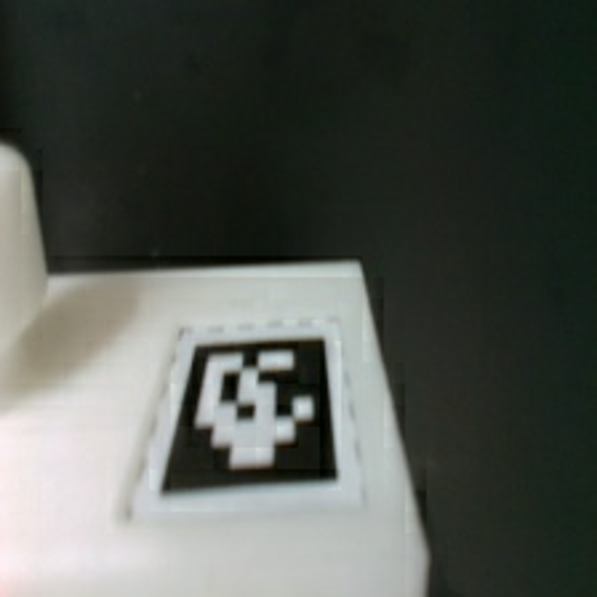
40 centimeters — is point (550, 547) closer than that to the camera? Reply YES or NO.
YES
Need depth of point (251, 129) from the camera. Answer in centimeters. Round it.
12
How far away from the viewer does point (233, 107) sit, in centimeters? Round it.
12
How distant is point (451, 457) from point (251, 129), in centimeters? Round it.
9
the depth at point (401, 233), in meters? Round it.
0.13
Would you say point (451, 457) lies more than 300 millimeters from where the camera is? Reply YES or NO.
NO
